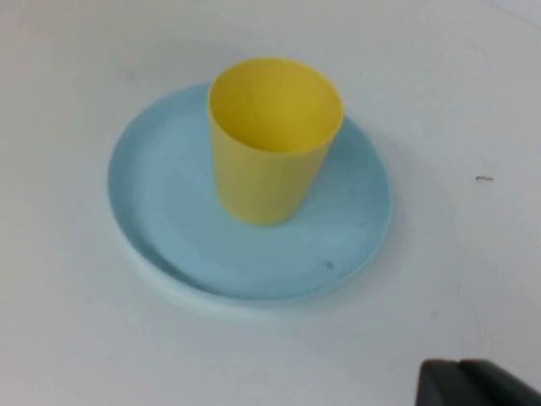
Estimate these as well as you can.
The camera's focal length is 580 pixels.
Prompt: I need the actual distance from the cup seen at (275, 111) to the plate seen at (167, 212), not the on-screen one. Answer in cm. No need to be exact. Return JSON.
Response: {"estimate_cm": 9}

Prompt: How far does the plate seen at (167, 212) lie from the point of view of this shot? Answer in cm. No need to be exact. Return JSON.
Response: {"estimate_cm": 36}

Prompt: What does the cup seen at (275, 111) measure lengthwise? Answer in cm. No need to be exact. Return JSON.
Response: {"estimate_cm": 10}

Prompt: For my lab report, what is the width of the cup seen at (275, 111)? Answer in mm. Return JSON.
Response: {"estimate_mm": 62}

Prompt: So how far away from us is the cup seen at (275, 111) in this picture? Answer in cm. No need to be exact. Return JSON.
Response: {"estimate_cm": 34}

